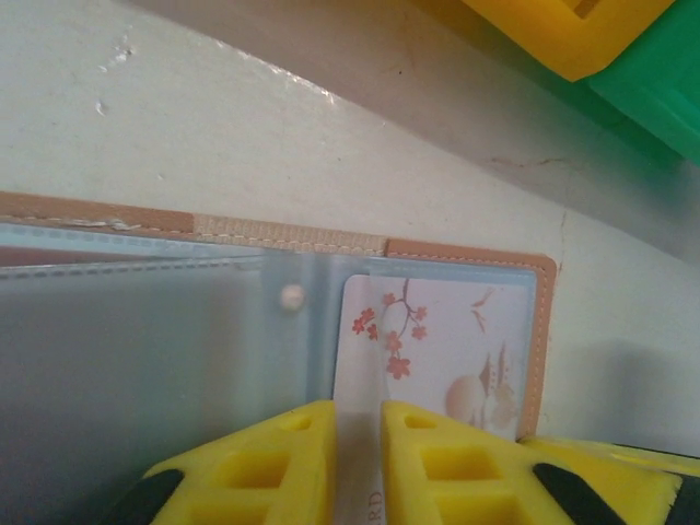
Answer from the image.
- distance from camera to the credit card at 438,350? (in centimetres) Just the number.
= 11.2
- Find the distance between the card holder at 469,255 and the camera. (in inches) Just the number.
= 4.7
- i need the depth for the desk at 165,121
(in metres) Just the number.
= 0.081
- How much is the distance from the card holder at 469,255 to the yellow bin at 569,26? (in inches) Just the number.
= 2.3
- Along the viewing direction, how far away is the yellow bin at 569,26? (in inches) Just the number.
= 3.5
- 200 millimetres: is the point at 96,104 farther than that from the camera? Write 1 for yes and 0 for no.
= 0
